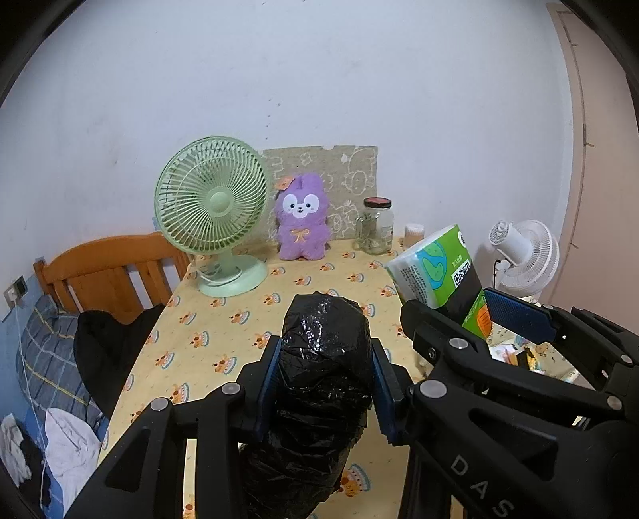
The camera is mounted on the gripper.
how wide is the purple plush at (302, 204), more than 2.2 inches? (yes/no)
Yes
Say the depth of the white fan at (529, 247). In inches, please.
23.9
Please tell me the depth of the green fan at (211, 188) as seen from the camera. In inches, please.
14.0
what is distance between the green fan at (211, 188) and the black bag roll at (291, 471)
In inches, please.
15.6
